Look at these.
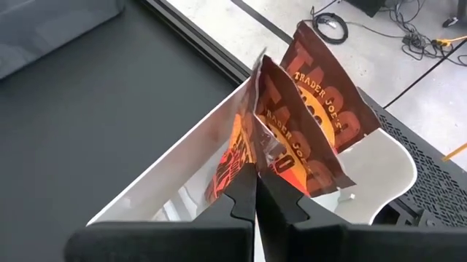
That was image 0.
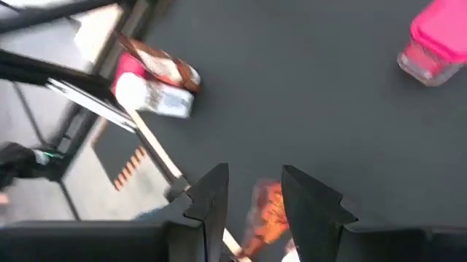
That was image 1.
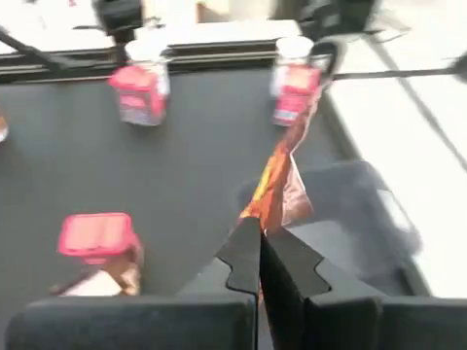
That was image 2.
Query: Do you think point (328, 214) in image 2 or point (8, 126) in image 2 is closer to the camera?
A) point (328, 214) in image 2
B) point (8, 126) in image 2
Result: A)
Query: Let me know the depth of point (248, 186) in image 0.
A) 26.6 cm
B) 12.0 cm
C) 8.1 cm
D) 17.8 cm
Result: C)
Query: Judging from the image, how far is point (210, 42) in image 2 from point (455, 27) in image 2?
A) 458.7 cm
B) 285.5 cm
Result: B)
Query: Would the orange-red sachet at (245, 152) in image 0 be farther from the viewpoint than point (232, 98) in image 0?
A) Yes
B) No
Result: B)
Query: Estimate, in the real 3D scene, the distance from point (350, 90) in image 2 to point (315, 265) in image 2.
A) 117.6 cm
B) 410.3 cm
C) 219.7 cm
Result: C)
